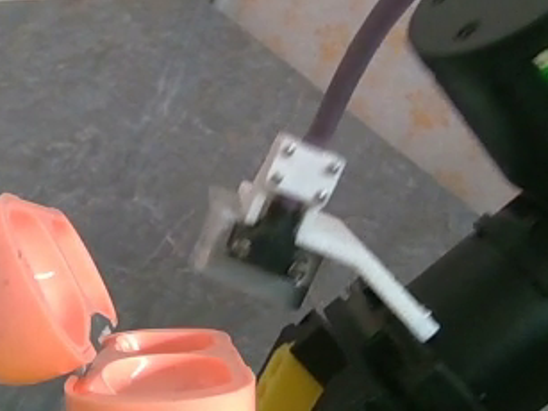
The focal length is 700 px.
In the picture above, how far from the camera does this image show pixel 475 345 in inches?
9.01

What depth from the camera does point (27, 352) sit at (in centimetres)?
7.0

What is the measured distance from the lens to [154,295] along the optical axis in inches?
18.38

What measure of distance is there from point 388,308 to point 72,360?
0.571 feet

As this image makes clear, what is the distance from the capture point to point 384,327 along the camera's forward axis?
229 mm

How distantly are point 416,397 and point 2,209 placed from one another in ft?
0.528

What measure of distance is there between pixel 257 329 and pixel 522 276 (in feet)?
0.913

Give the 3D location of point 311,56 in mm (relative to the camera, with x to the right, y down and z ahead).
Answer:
(44, -187, 898)

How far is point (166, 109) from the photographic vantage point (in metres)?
0.653

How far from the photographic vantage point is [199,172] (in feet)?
1.961

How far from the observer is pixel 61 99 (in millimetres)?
592

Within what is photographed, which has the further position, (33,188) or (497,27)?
(33,188)

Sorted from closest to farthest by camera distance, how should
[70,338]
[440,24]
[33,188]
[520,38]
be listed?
1. [70,338]
2. [520,38]
3. [440,24]
4. [33,188]

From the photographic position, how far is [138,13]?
0.790 meters

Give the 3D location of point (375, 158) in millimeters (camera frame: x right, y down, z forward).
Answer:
(103, -49, 758)

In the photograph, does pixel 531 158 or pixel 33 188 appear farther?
pixel 33 188

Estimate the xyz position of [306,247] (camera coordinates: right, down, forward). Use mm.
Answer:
(9, 13, 219)

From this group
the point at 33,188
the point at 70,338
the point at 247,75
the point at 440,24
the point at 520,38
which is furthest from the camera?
the point at 247,75

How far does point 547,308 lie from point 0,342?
0.192m

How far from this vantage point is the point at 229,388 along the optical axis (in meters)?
0.073

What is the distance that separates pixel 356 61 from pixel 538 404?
0.401 ft

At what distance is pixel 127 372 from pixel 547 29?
0.148m
